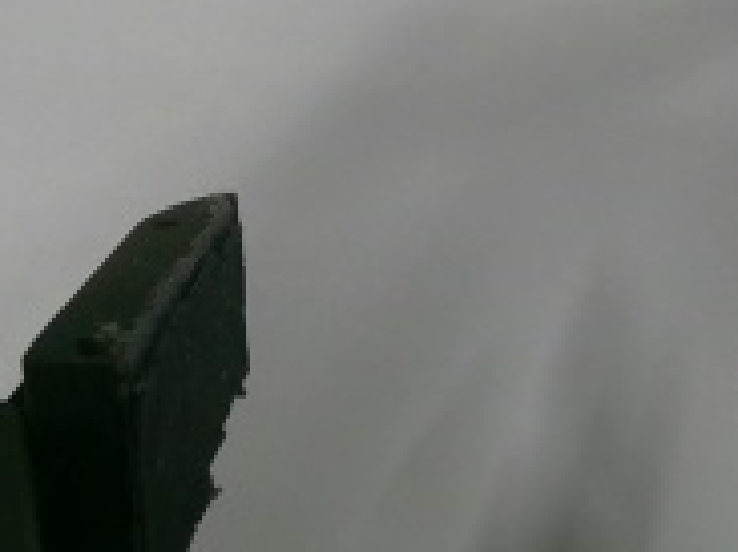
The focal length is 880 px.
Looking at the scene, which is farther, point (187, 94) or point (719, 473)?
point (187, 94)

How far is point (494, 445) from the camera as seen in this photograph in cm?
14.9

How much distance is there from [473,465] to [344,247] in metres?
0.051

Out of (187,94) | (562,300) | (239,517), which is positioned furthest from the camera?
(187,94)

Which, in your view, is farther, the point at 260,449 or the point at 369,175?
the point at 369,175

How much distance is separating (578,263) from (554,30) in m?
0.075

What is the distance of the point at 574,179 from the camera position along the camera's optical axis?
184mm

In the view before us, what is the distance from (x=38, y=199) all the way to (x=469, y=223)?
88mm

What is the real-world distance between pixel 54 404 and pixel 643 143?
0.153 meters

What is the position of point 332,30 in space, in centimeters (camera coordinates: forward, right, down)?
(21.5, -0.9, -6.1)

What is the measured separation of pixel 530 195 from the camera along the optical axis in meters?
0.182

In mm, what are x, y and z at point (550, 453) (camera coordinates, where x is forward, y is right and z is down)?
(148, 31, 30)

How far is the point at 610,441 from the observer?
14.9 cm

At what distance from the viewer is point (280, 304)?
16.6 cm

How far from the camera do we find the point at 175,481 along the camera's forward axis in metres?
0.079

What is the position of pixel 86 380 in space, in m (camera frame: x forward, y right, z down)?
(0.070, -0.021, 0.008)

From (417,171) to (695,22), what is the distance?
9.1 centimetres

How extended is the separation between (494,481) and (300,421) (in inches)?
1.33

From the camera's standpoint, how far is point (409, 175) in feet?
0.608

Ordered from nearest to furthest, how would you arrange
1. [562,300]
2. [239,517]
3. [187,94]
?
[239,517], [562,300], [187,94]

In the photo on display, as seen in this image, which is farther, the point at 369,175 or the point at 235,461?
the point at 369,175

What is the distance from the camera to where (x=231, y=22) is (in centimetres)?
21.7

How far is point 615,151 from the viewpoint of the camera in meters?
0.189
